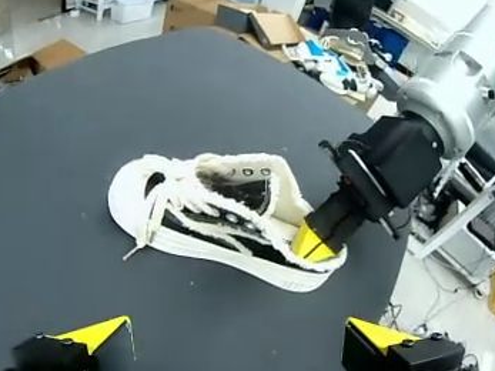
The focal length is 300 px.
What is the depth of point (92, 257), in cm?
28.2
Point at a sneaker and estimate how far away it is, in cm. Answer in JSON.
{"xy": [231, 210], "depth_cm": 24.8}
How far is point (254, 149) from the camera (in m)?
0.448
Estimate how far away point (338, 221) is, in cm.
29.4
